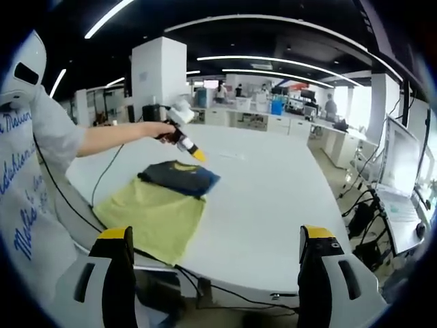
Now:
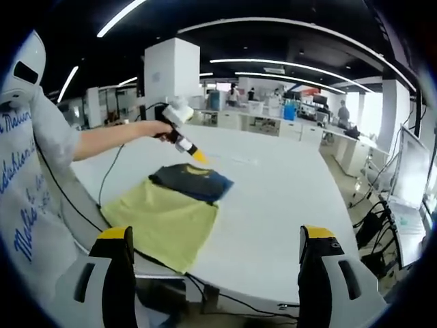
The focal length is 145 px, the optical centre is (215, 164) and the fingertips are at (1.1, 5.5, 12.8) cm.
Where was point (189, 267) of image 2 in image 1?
[179, 259]
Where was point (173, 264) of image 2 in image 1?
[164, 257]
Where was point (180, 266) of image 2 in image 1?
[170, 259]
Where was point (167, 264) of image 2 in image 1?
[158, 258]
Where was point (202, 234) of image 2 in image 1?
[190, 228]
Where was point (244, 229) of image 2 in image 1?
[232, 222]
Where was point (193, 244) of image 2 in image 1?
[182, 237]
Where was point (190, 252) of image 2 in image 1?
[179, 245]
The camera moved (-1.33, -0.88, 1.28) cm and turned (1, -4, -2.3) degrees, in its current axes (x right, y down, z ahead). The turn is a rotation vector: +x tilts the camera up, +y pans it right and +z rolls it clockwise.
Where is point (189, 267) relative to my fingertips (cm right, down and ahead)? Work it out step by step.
Match in image 1: (179, 259)
Lens distortion: too large to triangulate
Estimated depth ~ 25.4 cm
Right of the camera ~ -5.6 cm
Down from the camera ~ 22.3 cm
Offset = (right, down, depth) - fingertips = (-5.6, 22.3, 25.4) - (1.1, 5.5, 12.8) = (-6.7, 16.8, 12.6) cm
Between the fingers? no
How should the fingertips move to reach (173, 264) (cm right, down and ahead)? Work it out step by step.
Match in image 1: (164, 257)
Lens distortion: too large to triangulate
Estimated depth ~ 24.9 cm
Right of the camera ~ -9.0 cm
Down from the camera ~ 21.6 cm
Offset = (right, down, depth) - fingertips = (-9.0, 21.6, 24.9) - (1.1, 5.5, 12.8) = (-10.1, 16.1, 12.1) cm
Between the fingers? no
